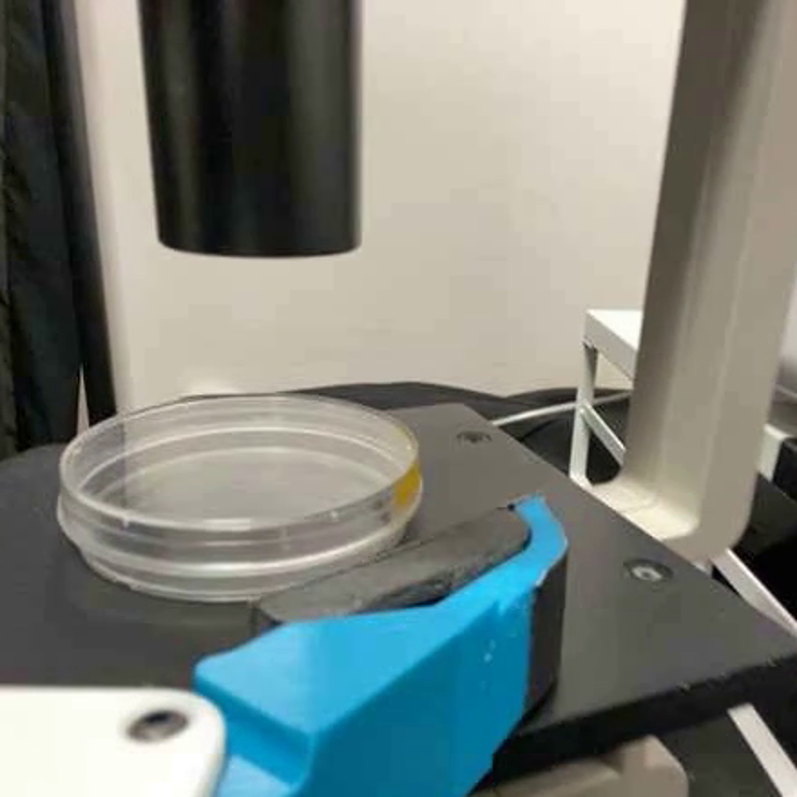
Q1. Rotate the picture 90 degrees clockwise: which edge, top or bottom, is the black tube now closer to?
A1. Top

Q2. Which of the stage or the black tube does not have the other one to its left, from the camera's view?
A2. The black tube

